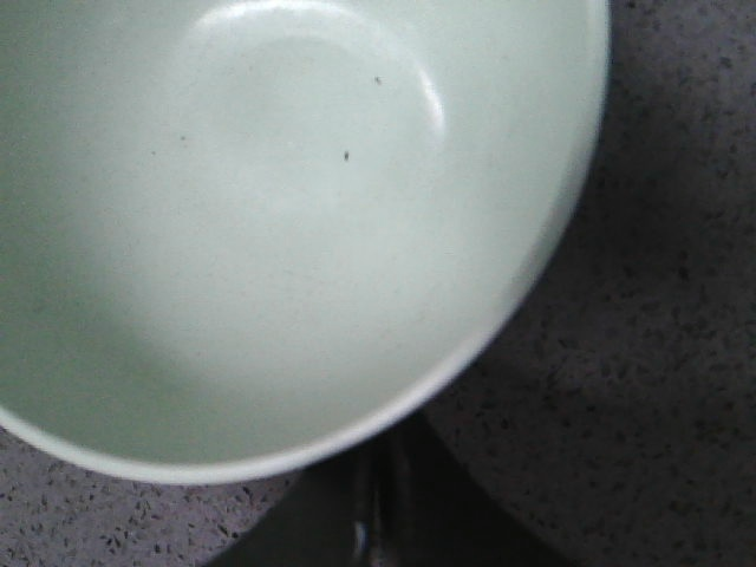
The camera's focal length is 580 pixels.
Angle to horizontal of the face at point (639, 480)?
0°
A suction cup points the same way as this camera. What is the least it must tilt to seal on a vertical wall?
78°
